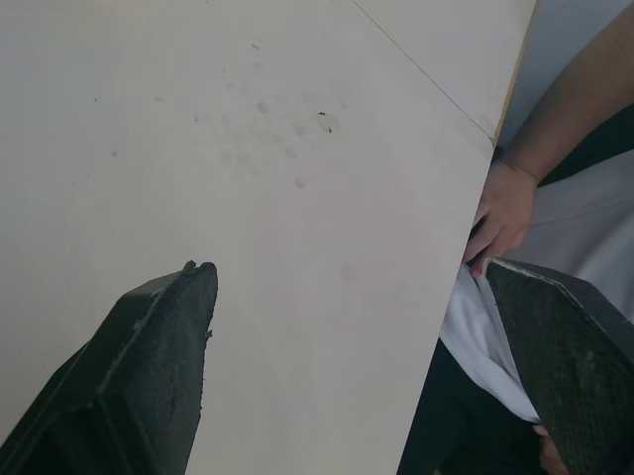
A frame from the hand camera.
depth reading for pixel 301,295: 20.0 centimeters
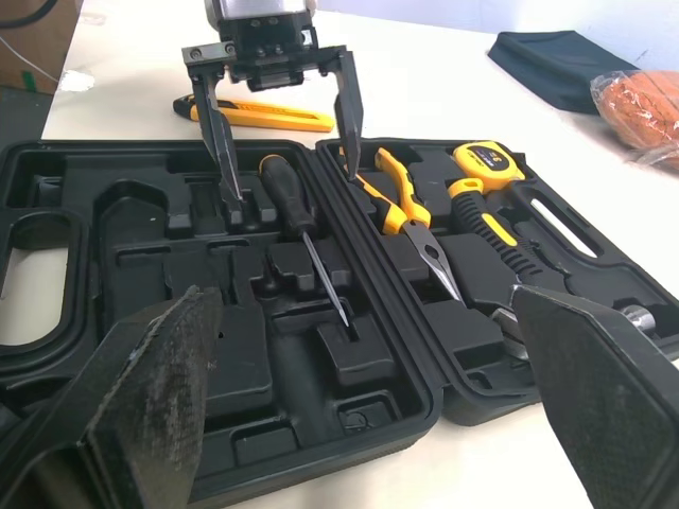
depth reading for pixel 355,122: 26.8 centimeters
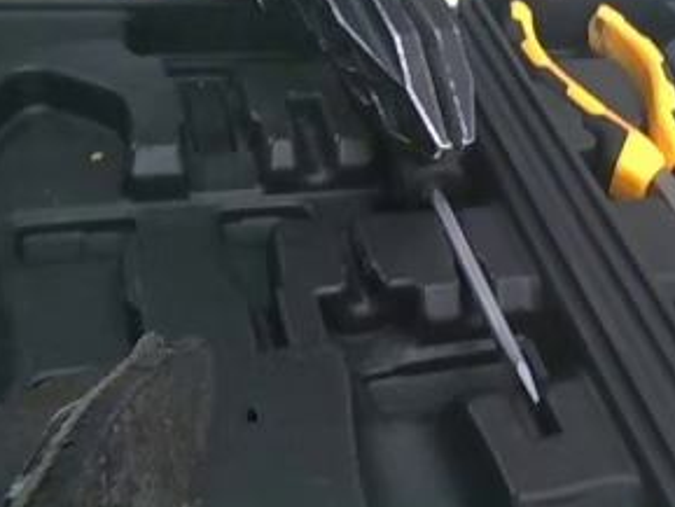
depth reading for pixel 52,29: 28.4 centimeters
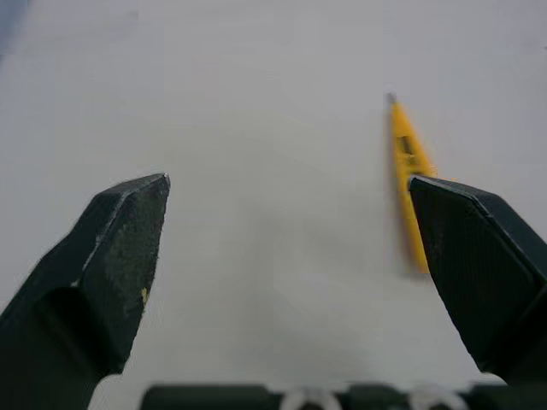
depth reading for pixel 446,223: 7.8 centimeters
